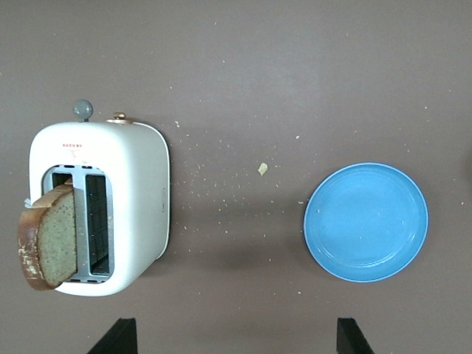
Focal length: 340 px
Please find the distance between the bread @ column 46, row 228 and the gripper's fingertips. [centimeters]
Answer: Roughly 29.9 centimetres.
